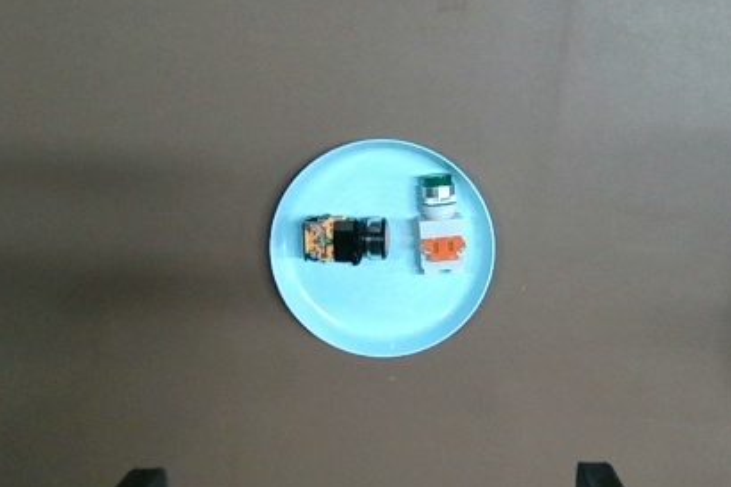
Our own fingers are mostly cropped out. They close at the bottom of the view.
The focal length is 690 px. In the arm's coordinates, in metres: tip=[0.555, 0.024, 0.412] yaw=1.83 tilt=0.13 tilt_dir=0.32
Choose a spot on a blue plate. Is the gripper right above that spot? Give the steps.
Blue plate: pixel (380, 309)
Spot straight below the gripper: (403, 188)
Gap right in the picture ≈ -0.021 m
Gap up in the picture ≈ -0.103 m
Picture right, in the arm's axes = (cos(yaw), sin(yaw)) = (cos(1.83), sin(1.83)) = (-0.256, 0.967)
Picture up, in the arm's axes = (-sin(yaw), cos(yaw)) = (-0.967, -0.256)
Move = gap right × picture right + gap up × picture up = -0.021 × (-0.256, 0.967) + (-0.103) × (-0.967, -0.256) = (0.105, 0.006) m
Target = tip + move = (0.555, 0.024) + (0.105, 0.006) = (0.660, 0.030) m
Distance to move = √(0.105² + 0.006²) = 0.105 m
Lined up (within 0.02 m)? 0.105 ≥ 0.02, so no
